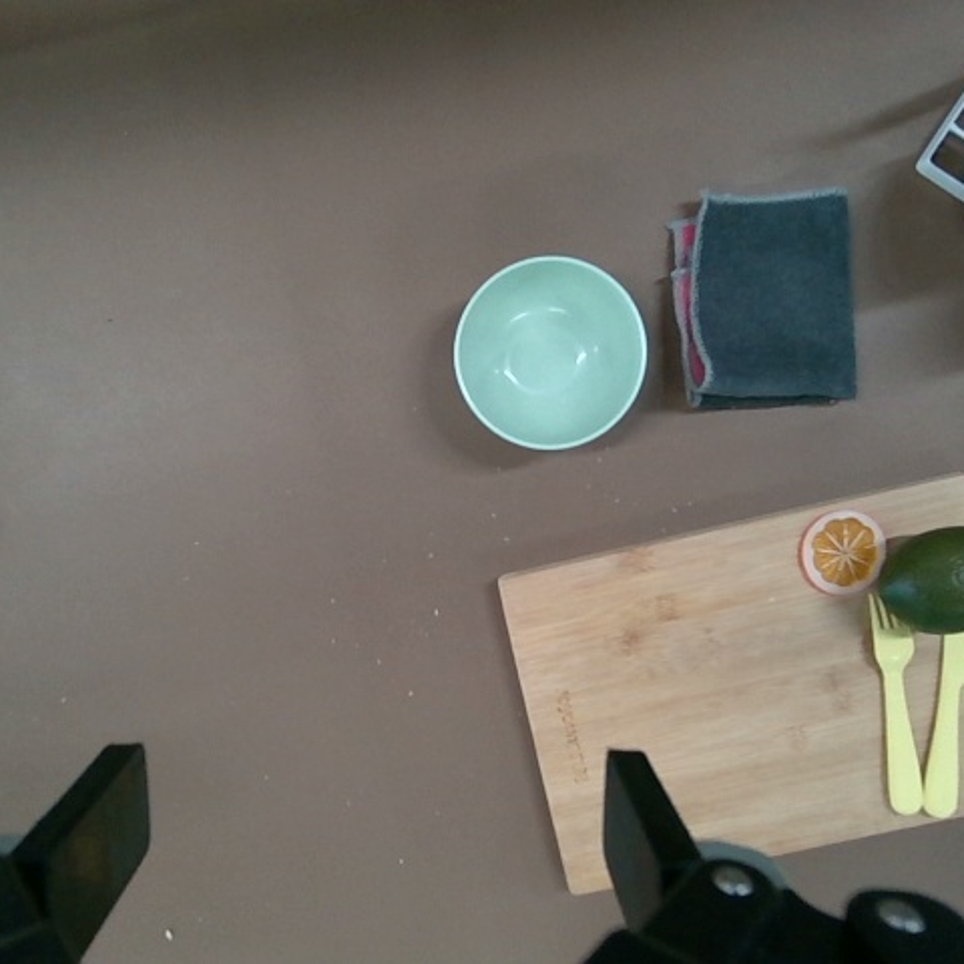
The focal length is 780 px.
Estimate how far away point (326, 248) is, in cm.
53.9
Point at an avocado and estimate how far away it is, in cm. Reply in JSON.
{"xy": [954, 577], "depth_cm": 46.8}
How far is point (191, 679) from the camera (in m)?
0.57
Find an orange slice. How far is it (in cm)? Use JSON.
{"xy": [842, 547], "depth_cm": 52.5}
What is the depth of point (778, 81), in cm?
51.7
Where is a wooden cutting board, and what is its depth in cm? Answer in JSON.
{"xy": [691, 651], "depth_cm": 54.0}
